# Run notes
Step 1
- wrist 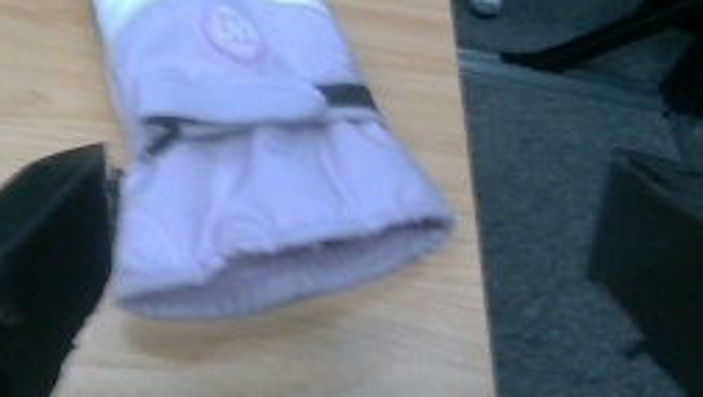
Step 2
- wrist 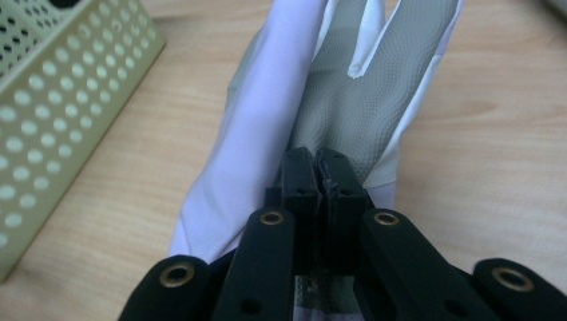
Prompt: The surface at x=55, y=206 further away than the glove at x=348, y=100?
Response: Yes

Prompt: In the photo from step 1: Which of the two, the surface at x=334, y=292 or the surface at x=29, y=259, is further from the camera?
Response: The surface at x=334, y=292, I'd say.

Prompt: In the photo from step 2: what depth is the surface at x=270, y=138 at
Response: Around 9.8 cm.

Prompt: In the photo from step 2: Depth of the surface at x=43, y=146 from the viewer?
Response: I'd estimate 22.0 cm.

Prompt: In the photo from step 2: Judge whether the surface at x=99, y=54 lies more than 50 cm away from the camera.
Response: No

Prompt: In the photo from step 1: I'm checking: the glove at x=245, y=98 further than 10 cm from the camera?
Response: Yes

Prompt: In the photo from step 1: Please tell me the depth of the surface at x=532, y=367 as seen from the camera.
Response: Close to 95.1 cm.

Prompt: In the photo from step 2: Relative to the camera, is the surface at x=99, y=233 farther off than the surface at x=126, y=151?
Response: No

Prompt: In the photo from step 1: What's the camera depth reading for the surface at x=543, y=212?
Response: Looks like 114.3 cm.

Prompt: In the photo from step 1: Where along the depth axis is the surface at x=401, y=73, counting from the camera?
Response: That's 30.4 cm.

